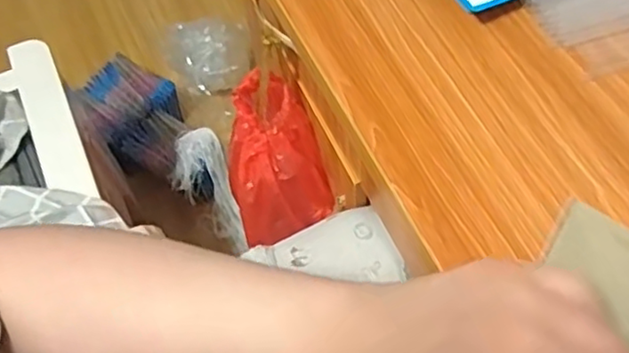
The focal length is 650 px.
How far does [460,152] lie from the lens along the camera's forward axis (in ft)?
1.197

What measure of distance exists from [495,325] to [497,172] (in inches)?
5.08

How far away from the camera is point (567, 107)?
1.232 feet

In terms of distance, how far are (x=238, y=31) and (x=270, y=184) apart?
28.55 inches

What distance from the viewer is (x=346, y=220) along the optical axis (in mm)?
574

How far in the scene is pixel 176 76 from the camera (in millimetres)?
1286

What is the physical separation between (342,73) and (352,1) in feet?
0.204

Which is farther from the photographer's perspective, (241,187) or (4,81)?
(4,81)

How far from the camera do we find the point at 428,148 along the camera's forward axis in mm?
367

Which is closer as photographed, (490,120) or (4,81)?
(490,120)

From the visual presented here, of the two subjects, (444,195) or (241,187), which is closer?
(444,195)

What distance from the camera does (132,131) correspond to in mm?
1142

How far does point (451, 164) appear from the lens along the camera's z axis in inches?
14.26

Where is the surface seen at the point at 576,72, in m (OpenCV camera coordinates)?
(0.158, -0.063, 0.385)

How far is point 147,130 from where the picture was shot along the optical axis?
1188mm

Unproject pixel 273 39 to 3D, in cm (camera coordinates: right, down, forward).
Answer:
(-3.5, -11.7, 54.7)

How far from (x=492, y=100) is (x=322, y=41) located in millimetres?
115

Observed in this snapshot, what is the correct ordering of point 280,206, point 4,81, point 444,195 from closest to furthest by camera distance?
point 444,195
point 280,206
point 4,81

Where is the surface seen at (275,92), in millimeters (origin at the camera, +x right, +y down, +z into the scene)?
(-38, -83, 630)

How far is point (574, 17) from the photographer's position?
39.9cm

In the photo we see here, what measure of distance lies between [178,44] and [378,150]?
97.0cm

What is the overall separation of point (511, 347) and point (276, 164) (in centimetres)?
41.2

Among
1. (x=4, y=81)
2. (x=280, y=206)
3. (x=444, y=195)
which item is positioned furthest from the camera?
(x=4, y=81)
